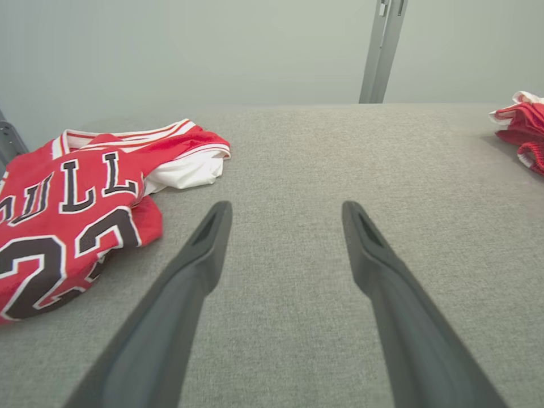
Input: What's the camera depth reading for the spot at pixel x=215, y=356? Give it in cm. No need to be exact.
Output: 18 centimetres
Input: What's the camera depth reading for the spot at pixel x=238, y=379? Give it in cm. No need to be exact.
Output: 17 centimetres
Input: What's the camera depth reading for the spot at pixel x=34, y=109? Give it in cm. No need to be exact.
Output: 71 centimetres
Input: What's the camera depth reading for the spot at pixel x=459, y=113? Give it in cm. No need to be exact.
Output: 43 centimetres
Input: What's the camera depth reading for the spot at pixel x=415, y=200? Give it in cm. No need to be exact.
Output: 27 centimetres
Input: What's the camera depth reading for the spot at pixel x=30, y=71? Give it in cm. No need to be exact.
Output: 65 centimetres
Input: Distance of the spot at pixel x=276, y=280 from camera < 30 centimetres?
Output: yes
